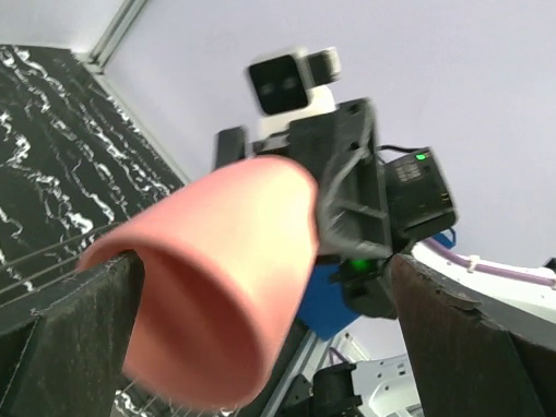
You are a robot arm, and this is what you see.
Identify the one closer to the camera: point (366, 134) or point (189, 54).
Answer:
point (366, 134)
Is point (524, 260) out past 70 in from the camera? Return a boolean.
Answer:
false
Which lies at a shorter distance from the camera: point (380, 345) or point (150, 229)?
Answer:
point (150, 229)
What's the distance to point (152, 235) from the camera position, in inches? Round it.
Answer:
about 5 in
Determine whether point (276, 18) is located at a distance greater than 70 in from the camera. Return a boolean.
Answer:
false
